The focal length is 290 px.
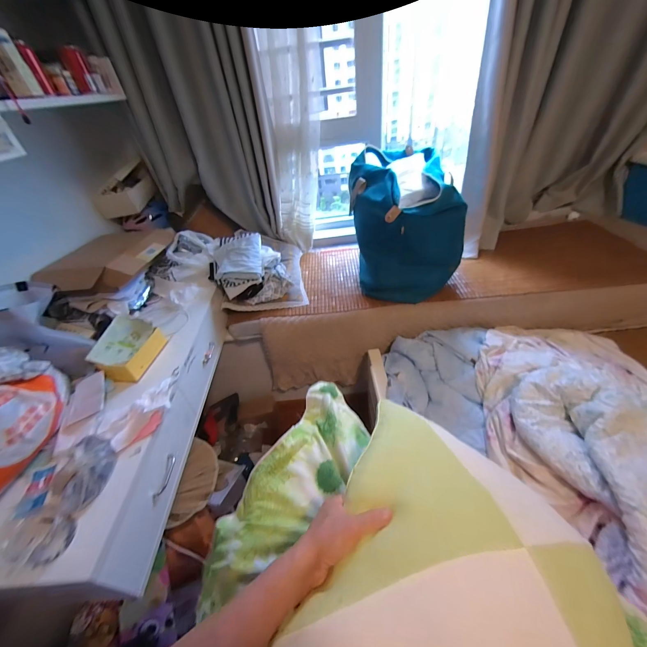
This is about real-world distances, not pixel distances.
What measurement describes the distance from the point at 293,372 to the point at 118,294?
2.466 ft

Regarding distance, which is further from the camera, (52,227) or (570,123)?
(570,123)

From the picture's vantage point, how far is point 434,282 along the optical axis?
1095 mm

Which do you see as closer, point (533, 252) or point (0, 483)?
point (0, 483)

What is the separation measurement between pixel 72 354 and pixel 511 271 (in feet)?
5.21

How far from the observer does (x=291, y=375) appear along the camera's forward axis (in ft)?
4.49

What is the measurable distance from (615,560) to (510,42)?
1509 millimetres

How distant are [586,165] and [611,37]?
487 mm

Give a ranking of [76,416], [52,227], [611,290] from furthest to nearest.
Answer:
[611,290], [52,227], [76,416]

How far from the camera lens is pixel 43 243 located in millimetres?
980

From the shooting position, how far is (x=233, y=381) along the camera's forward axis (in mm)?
1407

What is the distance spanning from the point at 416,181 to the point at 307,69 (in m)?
0.63

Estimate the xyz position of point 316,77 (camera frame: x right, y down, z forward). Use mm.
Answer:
(-29, -999, 1170)

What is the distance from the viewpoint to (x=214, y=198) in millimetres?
1357

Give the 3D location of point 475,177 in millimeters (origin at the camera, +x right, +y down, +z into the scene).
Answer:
(661, -633, 1253)

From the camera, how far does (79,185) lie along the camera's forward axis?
1.06 meters

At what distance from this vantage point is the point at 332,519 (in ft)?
1.21

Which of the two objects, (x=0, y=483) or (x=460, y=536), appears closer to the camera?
(x=460, y=536)

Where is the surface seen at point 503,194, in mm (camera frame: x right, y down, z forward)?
(819, -584, 1309)

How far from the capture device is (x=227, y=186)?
4.381 feet

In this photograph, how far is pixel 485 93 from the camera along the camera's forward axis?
1071 mm

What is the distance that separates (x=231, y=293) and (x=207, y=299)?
0.301 ft

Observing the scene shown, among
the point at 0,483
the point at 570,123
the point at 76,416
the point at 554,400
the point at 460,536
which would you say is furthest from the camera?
the point at 570,123
